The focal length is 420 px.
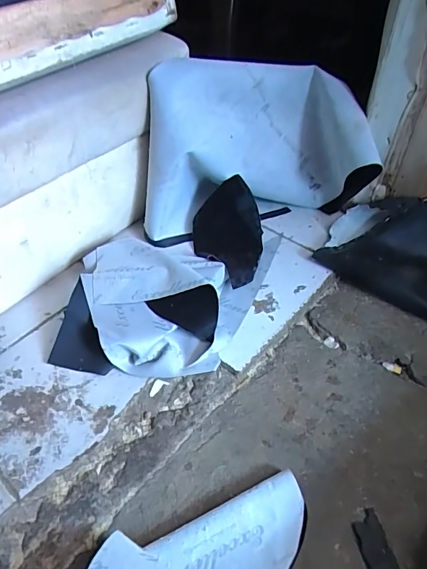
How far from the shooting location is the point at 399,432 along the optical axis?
1.814 ft

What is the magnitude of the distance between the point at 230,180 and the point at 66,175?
0.946 feet

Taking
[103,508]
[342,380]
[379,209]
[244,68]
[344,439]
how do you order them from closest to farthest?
[103,508] → [344,439] → [342,380] → [244,68] → [379,209]

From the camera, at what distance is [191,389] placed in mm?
606

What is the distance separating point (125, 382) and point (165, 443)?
0.349ft

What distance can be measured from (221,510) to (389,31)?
0.709 metres

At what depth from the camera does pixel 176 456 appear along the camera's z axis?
0.541m

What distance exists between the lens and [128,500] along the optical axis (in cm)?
50.4

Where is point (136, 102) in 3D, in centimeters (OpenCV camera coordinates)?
(-12.7, -30.2, 69.8)

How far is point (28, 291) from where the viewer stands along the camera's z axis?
0.697 m

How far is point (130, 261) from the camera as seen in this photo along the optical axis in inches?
27.09

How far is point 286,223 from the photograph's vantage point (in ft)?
2.777

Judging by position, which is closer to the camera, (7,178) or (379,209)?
(7,178)

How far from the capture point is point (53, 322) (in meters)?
0.671

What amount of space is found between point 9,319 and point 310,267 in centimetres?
50.9

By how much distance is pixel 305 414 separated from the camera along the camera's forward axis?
0.574 metres

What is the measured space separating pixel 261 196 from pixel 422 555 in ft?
1.967

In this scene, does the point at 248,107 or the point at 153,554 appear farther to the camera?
the point at 248,107

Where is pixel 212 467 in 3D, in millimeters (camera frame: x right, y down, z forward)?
(-1, 228, 530)

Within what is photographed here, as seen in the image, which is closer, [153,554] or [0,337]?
[153,554]

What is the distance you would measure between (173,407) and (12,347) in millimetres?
263

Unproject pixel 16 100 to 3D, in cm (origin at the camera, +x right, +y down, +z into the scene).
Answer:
(-26.4, -24.7, 56.4)

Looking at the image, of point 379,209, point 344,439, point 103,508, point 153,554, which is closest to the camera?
point 153,554
